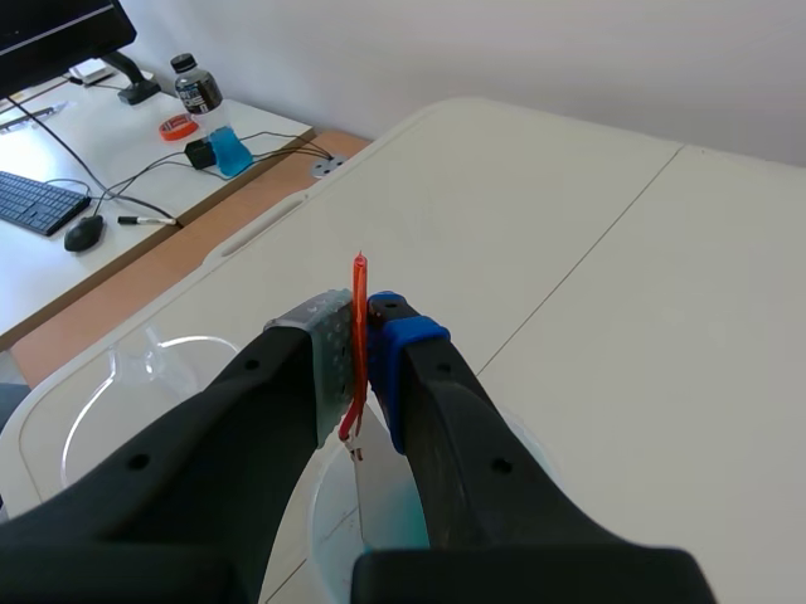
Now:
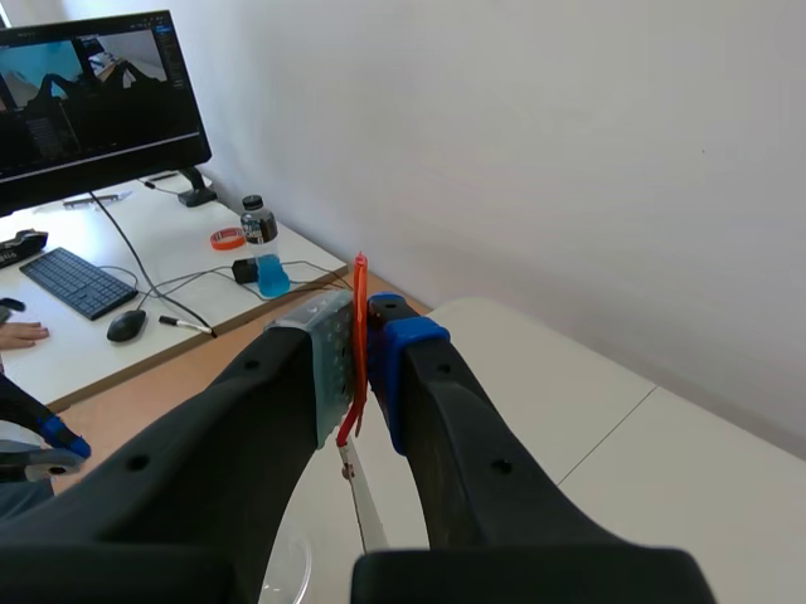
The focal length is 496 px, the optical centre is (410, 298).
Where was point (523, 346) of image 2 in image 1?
[512, 138]
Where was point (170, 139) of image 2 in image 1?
[81, 17]
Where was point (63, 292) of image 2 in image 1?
[12, 214]
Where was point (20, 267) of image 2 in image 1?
out of view
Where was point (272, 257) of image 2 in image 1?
[226, 129]
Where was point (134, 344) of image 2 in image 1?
[96, 249]
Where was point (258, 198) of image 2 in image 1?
[189, 56]
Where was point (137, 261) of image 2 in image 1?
[85, 168]
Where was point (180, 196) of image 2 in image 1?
[120, 95]
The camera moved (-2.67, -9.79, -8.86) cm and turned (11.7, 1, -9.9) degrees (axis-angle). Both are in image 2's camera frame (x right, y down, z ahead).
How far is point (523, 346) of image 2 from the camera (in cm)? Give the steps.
Same point in image 1: (512, 138)
Lens distortion: small
Without the rotation = (512, 138) rotated by (-11.7, -1, 9.9) degrees = (516, 262)
Disparity in y = 262 - 346 = -84 px
Pixels from centre = 262 - 298 = -36 px
Depth = (focal length · move down - pixels from centre · move ahead) / disparity = (496 · (-9.79) - (-36) · (-8.86)) / (-84) = (-4855.84 - 318.96) / (-84) = -5174.8 / (-84) = 61.6 cm
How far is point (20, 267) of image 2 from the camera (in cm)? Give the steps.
Same point in image 1: out of view, so can't triangulate
Depth by eye ≈ 124.8 cm
